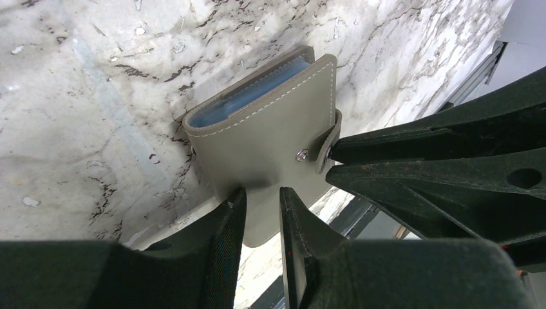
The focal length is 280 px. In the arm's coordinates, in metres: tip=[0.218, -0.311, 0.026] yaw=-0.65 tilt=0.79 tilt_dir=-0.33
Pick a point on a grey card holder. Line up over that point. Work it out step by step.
Grey card holder: at (262, 130)
Where the gripper would land: (259, 191)
Gap right in the image ≈ -0.001 m
Gap up in the image ≈ 0.041 m
Image right, in the arm's axes = (cos(yaw), sin(yaw)) = (cos(-0.65), sin(-0.65)) = (0.796, -0.605)
Image up, in the arm's axes = (-sin(yaw), cos(yaw)) = (0.605, 0.796)
Move = gap right * image right + gap up * image up = -0.001 * (0.796, -0.605) + 0.041 * (0.605, 0.796) = (0.024, 0.033) m
Target = tip + move = (0.218, -0.311) + (0.024, 0.033) = (0.242, -0.278) m
Length of the move = sqrt(0.024^2 + 0.033^2) = 0.041 m
Lined up before the move (within 0.02 m)? 0.041 >= 0.02, so no
